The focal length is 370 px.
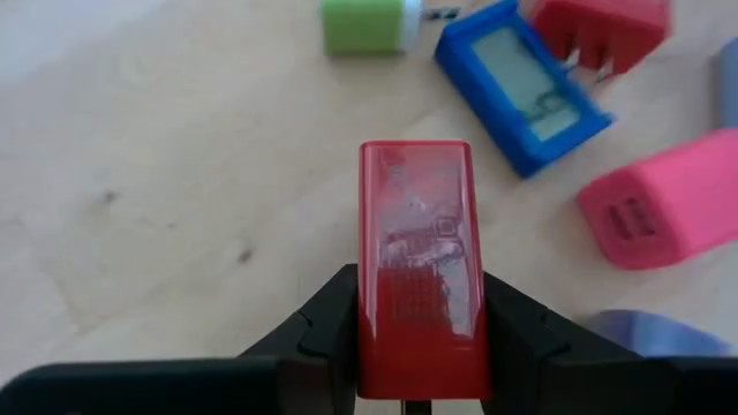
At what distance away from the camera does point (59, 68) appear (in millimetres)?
138

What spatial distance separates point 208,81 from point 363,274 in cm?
10.7

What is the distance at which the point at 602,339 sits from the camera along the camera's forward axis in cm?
6.3

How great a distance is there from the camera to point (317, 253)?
0.422 ft

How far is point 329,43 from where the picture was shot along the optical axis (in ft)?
0.454

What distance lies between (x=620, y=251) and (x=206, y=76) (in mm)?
164

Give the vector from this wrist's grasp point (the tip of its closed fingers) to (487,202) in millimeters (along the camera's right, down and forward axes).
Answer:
(32, -23, 29)

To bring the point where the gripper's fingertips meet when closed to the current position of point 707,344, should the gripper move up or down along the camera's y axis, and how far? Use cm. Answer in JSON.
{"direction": "down", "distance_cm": 2.1}

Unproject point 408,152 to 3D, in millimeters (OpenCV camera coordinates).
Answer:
(9, -14, 90)

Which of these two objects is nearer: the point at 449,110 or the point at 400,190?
the point at 400,190

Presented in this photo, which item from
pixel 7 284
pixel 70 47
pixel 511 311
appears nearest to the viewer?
pixel 511 311

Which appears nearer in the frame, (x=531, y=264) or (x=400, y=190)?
(x=400, y=190)

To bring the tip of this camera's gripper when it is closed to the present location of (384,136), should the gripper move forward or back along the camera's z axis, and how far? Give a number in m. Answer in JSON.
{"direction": "forward", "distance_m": 0.032}

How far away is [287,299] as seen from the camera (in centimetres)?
12.4

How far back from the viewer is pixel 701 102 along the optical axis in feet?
0.514

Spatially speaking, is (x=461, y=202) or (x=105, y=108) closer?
(x=461, y=202)

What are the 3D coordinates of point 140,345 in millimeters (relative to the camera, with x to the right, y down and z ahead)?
(-73, 42, 117)

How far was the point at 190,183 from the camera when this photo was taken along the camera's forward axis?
0.430 feet

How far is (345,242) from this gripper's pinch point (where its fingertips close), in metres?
0.030

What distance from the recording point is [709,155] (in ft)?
0.370

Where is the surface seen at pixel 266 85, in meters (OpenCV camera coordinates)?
(-0.040, -0.048, 0.143)

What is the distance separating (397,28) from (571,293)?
113 millimetres

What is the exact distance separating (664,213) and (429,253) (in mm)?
78

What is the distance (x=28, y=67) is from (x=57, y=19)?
0.023 m

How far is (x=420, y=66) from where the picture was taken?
150 millimetres

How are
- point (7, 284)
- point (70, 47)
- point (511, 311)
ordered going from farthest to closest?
point (70, 47), point (7, 284), point (511, 311)

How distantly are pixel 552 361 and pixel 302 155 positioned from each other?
106mm
